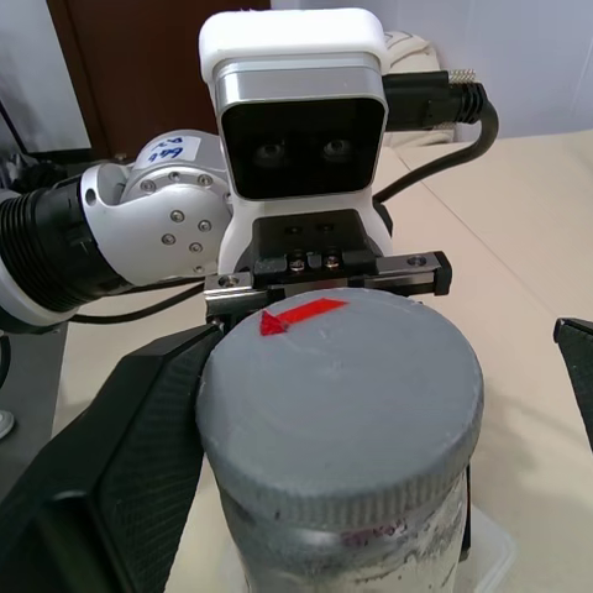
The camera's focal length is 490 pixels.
The grey lid at pixel (340, 420) has a width of 45 mm.
The z-distance from the camera to the grey lid at pixel (340, 420) is 73 mm.
